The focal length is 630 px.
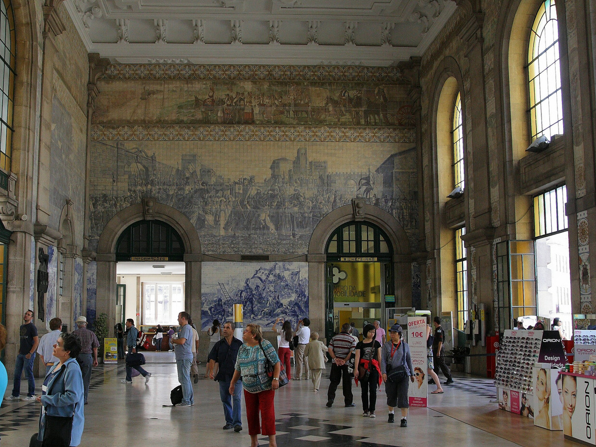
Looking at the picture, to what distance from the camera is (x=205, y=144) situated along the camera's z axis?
76.6 ft

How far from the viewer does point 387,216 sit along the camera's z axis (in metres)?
24.0

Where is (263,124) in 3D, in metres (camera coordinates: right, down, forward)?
(-1.32, -3.70, 23.70)

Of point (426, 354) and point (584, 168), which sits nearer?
point (426, 354)

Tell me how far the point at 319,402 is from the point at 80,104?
48.5ft

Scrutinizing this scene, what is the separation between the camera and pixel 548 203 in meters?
16.4

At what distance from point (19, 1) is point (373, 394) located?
1266 cm

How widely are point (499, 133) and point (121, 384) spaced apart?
12.0m

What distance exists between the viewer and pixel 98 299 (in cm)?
2199

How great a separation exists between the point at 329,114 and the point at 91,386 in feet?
46.9

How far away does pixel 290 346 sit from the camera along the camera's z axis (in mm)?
17395

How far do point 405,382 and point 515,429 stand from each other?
160 centimetres

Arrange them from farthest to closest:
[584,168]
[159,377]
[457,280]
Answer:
1. [457,280]
2. [159,377]
3. [584,168]

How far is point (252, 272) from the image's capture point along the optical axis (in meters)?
22.8

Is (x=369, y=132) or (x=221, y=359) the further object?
(x=369, y=132)

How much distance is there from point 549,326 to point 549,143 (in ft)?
14.2

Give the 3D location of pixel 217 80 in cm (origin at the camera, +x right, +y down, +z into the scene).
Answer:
(-306, -544, 2391)

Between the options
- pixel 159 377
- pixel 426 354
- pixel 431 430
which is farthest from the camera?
pixel 159 377

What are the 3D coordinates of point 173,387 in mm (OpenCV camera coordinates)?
(-2869, 3778, 14171)

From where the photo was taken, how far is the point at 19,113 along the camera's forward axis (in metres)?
15.2

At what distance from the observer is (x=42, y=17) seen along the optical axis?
16824mm

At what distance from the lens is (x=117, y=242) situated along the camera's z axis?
903 inches

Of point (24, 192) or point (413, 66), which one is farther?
point (413, 66)
